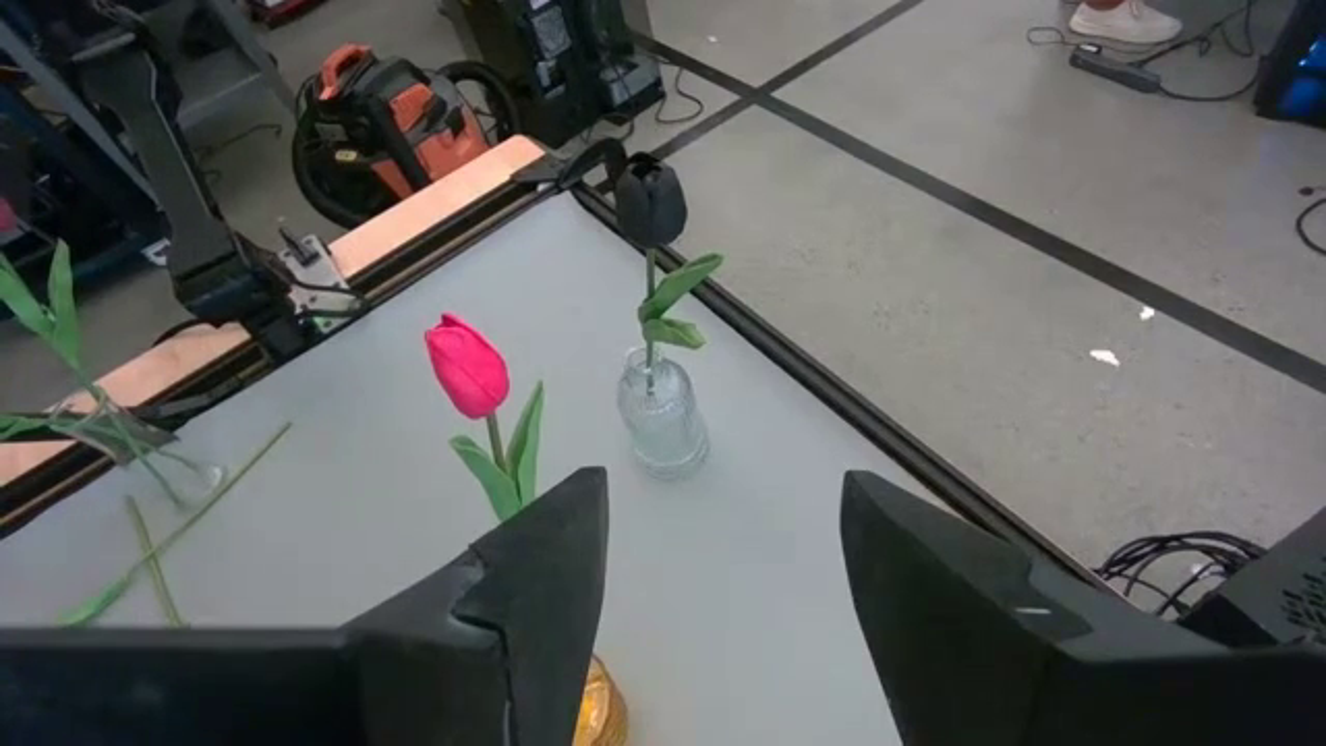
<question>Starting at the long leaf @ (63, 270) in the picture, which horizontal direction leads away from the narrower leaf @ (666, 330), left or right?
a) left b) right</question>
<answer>a) left</answer>
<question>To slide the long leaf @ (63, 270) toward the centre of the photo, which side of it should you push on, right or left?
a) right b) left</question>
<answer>b) left</answer>
